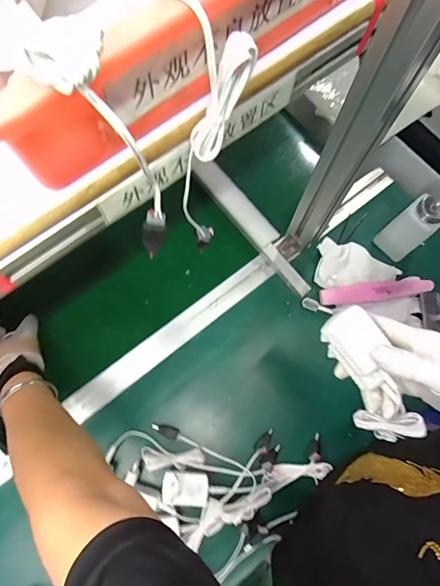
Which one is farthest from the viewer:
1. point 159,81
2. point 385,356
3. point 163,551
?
point 385,356

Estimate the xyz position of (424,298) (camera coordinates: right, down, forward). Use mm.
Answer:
(322, 8, 618)

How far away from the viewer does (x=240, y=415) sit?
1.881 ft

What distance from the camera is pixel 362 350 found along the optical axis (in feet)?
1.145

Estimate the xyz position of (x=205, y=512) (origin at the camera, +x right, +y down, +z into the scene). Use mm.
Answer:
(-20, 292, 509)

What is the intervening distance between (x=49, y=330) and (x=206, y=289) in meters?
0.255

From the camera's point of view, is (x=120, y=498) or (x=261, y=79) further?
(x=120, y=498)

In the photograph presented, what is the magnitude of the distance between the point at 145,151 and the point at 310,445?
477 mm

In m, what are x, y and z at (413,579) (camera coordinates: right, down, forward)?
(0.241, 0.359, 0.486)

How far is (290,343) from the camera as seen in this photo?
1.994ft

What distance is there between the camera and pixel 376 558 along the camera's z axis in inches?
19.95

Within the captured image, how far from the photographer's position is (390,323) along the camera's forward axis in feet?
1.235

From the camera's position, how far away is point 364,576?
501mm

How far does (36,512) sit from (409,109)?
32.55 inches

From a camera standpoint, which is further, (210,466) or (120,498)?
(210,466)

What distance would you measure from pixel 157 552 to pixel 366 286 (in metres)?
0.494

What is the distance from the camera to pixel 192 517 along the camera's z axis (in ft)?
1.692

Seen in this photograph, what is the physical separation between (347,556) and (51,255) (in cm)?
53.9

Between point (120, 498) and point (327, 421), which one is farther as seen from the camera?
point (327, 421)

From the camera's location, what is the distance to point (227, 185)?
0.646 meters

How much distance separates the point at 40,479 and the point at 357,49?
16.45 inches

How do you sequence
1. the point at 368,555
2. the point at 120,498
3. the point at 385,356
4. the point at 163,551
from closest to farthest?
the point at 163,551 < the point at 120,498 < the point at 385,356 < the point at 368,555

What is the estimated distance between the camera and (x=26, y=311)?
0.584 m
